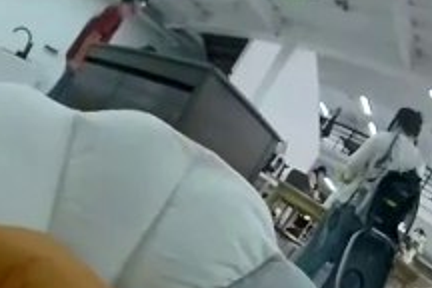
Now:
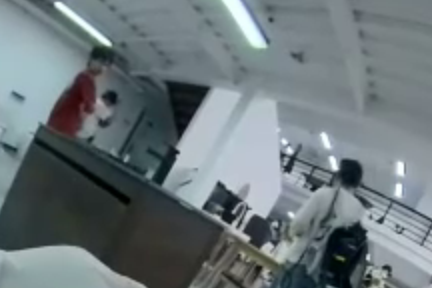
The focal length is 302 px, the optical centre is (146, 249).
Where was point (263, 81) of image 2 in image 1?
[304, 32]
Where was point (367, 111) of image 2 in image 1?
[412, 66]
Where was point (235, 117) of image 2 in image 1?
[274, 70]
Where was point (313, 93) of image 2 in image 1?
[356, 45]
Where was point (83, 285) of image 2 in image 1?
[157, 144]
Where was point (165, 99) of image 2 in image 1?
[201, 52]
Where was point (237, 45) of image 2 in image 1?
out of view
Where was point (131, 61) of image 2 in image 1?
[166, 13]
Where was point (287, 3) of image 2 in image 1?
out of view
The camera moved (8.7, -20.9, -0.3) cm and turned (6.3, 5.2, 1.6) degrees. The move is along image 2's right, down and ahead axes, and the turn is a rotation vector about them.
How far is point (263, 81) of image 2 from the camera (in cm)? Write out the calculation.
In image 1: (304, 32)
Lens distortion: too large to triangulate
Depth by eye ≈ 363.1 cm
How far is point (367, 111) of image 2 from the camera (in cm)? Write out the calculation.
In image 1: (412, 66)
Lens distortion: too large to triangulate
Depth by eye ≈ 272.6 cm
